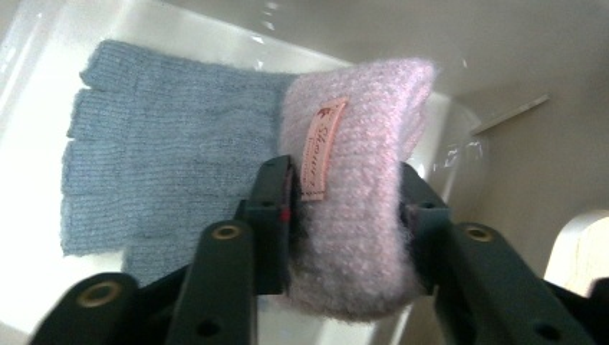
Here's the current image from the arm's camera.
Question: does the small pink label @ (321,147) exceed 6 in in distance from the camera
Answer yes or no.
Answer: no

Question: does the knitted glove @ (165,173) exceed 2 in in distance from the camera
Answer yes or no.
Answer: yes

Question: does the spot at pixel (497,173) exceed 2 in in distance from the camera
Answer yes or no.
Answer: yes

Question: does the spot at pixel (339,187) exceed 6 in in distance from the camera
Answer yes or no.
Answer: no

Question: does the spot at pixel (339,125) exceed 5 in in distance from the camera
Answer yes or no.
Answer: no

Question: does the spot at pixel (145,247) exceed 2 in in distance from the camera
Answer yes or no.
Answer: yes

